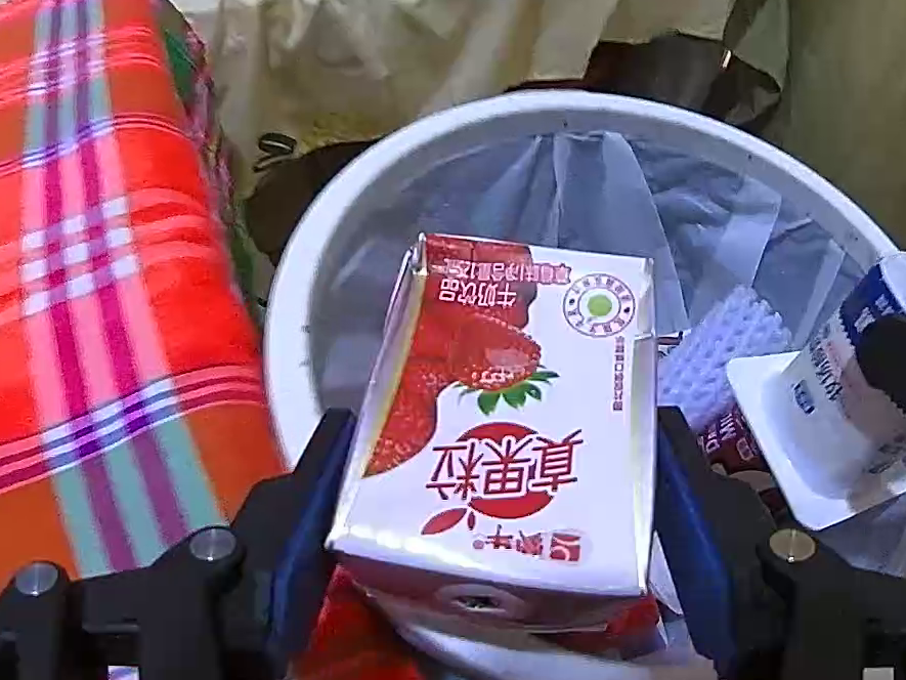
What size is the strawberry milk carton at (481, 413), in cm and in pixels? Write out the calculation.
True size: about 5.0 cm
Opposite edges: (366, 398), (655, 436)
Apparent size = sqrt((655 - 366)^2 + (436 - 398)^2) = 291 px
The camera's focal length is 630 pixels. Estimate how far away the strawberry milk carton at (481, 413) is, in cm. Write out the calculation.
Distance from the camera = focal length * true size / apparent size = 630 * 5.0 / 291 = 10.8 cm
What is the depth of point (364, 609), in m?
0.129
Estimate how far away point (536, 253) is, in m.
0.132
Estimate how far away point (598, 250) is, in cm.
30.6
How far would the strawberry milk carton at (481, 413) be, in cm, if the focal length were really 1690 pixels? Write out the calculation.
Distance from the camera = focal length * true size / apparent size = 1690 * 5.0 / 291 = 29.0 cm
